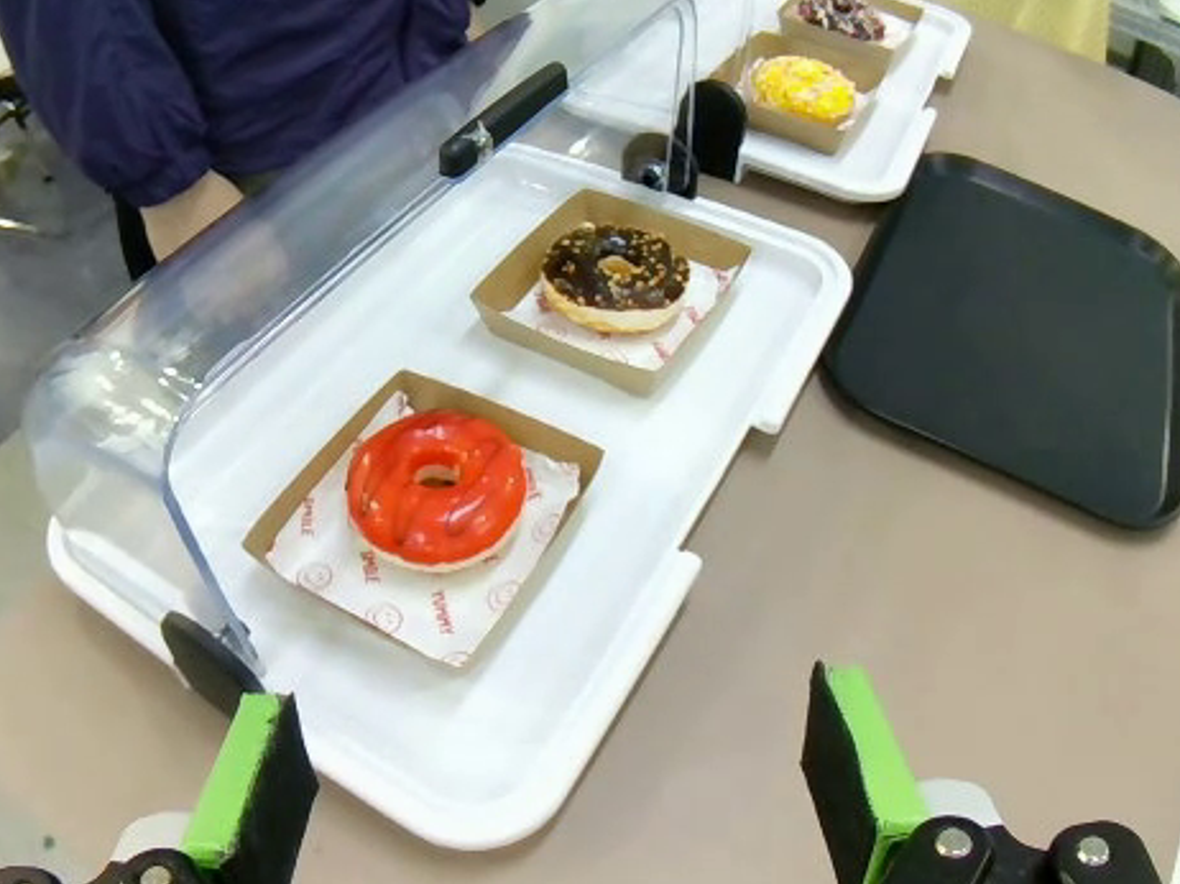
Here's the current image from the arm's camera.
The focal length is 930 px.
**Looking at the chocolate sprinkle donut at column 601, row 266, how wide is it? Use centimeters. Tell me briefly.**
Something like 9.2 centimeters.

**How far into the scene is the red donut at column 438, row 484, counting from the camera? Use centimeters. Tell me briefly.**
Depth: 46.7 centimeters.

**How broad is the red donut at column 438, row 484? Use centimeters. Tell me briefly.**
Looks like 8.8 centimeters.

